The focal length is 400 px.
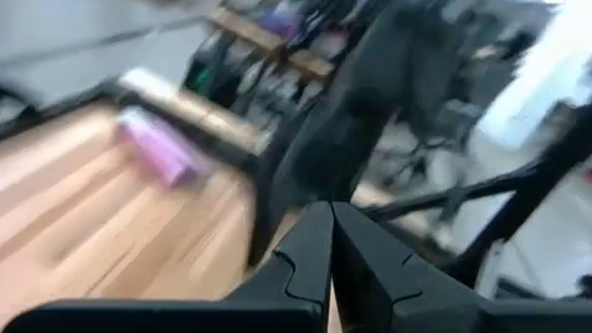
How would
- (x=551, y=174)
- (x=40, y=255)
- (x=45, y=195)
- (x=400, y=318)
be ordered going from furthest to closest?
(x=551, y=174), (x=45, y=195), (x=40, y=255), (x=400, y=318)

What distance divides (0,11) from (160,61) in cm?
110.8

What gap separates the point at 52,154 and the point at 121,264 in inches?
8.41

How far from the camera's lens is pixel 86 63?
8.827 ft

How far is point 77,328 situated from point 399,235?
29.76 inches

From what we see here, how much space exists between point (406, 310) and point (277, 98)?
271.6 centimetres

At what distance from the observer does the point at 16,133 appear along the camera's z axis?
560 mm

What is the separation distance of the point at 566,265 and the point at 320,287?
3992 mm

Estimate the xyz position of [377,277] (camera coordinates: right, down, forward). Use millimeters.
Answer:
(13, 18, 65)

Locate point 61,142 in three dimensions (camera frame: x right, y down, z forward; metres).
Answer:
(-0.347, -0.036, 0.593)

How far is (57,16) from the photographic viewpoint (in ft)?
10.224

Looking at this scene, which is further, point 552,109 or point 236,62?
point 552,109

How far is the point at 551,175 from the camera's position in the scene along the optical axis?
0.617 metres

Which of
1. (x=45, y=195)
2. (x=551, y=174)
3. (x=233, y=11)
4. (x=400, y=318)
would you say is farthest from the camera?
(x=233, y=11)

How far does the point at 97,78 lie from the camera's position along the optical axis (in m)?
2.584

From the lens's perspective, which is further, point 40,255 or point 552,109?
point 552,109

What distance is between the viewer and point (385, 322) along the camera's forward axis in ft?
0.205

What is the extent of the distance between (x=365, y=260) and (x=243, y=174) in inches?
26.50

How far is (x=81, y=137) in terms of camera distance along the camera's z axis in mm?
624

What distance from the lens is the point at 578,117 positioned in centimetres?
58.3

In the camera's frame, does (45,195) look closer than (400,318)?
No

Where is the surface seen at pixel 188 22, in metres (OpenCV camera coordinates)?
(-1.206, -1.606, 4.445)

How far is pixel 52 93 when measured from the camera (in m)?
2.245
